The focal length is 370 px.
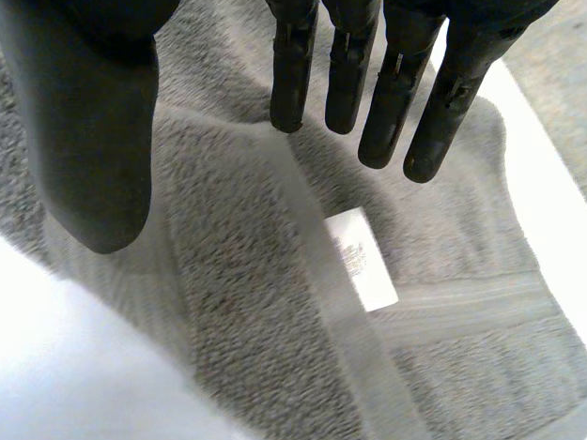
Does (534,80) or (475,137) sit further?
(534,80)

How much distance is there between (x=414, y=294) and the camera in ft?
0.643

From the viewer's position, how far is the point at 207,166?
0.532ft

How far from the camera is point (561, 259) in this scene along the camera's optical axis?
36.3 cm

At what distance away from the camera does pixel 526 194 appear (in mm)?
393

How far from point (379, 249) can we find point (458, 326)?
0.066 meters

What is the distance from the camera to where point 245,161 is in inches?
6.68

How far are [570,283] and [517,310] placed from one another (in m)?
0.149

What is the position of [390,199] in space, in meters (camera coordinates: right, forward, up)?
(0.055, 0.210, 0.012)

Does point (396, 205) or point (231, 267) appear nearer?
point (231, 267)

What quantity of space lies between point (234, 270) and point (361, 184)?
3.38 inches

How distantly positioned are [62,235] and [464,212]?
0.237 m

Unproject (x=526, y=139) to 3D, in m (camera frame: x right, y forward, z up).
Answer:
(0.304, 0.483, 0.105)

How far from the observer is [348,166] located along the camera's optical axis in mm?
196

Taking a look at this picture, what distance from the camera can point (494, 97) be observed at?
0.498 m

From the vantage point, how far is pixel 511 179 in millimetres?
388

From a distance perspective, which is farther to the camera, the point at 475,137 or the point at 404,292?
the point at 475,137

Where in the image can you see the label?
(361, 259)
